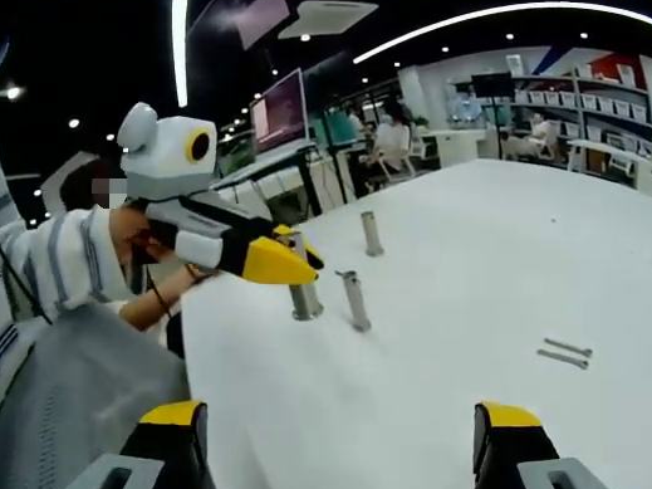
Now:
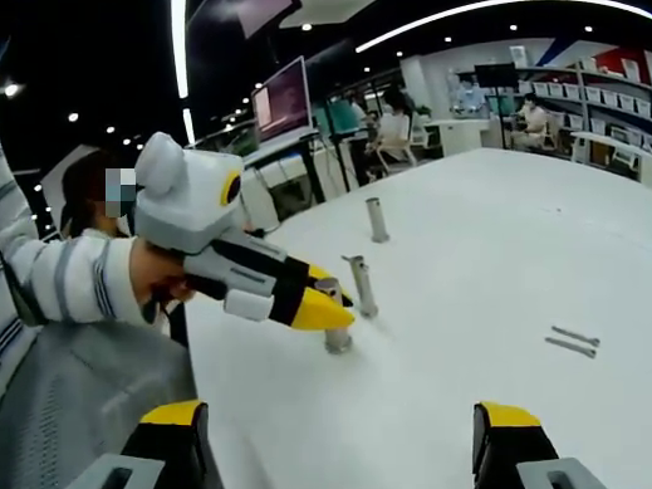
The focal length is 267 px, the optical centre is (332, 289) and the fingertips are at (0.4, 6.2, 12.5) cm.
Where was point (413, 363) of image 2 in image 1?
[406, 374]
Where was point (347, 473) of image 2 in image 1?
[342, 477]
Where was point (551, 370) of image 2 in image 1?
[543, 381]
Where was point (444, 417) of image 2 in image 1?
[437, 425]
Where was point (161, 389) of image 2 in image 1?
[157, 396]
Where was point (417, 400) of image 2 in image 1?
[411, 409]
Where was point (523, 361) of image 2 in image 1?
[515, 372]
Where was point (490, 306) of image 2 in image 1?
[483, 318]
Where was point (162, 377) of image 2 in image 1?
[158, 386]
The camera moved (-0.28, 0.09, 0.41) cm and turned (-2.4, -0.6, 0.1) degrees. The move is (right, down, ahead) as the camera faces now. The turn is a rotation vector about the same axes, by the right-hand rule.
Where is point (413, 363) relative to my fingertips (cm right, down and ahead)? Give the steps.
Same point in image 1: (406, 374)
Lens distortion: small
Without the rotation = (406, 374) rotated by (2.4, 0.6, -0.1) degrees = (408, 362)
Disparity in x = 408 - 413 = -5 px, too small to triangulate
Depth ~ 19.9 cm
Right of the camera ~ 6.5 cm
Down from the camera ~ 5.9 cm
From the fingertips = (right, down, depth) - fingertips = (6.5, 5.9, 19.9) - (0.4, 6.2, 12.5) = (6.1, -0.3, 7.4) cm
Would the fingertips close on that exact spot? no
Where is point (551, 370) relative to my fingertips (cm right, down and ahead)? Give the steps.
Same point in image 1: (543, 381)
Lens distortion: too large to triangulate
Depth ~ 14.5 cm
Right of the camera ~ 16.7 cm
Down from the camera ~ 6.2 cm
From the fingertips = (right, down, depth) - fingertips = (16.7, 6.2, 14.5) - (0.4, 6.2, 12.5) = (16.3, 0.0, 2.0) cm
Would the fingertips close on that exact spot? no
